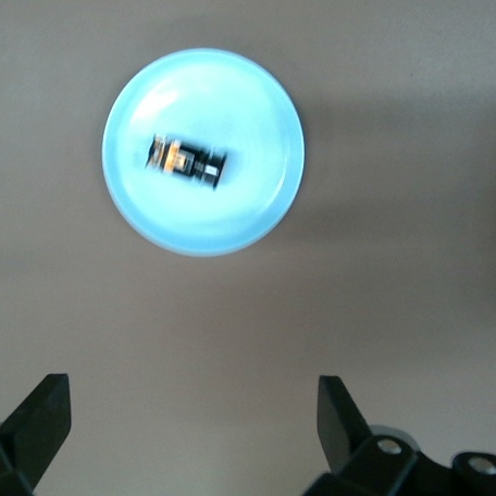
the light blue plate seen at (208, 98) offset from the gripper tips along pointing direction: 0.236 m
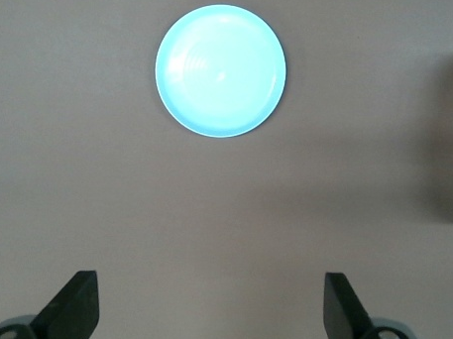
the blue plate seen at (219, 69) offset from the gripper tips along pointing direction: 0.408 m
